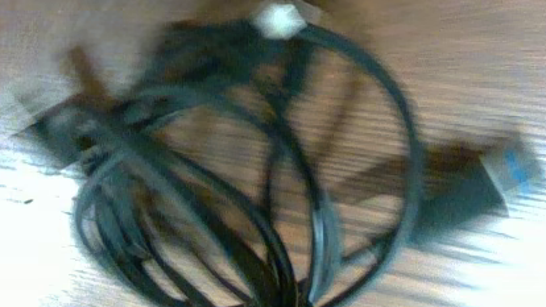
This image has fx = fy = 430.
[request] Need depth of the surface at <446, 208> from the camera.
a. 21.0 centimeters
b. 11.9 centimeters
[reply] b. 11.9 centimeters
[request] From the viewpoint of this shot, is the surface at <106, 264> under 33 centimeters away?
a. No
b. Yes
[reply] b. Yes
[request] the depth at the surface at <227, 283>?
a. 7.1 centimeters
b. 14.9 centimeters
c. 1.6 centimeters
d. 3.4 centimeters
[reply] b. 14.9 centimeters
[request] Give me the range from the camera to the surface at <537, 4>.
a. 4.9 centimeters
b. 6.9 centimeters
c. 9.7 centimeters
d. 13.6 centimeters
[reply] c. 9.7 centimeters
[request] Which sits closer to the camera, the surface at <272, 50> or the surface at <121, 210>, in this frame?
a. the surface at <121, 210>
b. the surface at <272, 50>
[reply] b. the surface at <272, 50>
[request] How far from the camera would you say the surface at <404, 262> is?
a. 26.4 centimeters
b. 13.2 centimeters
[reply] b. 13.2 centimeters
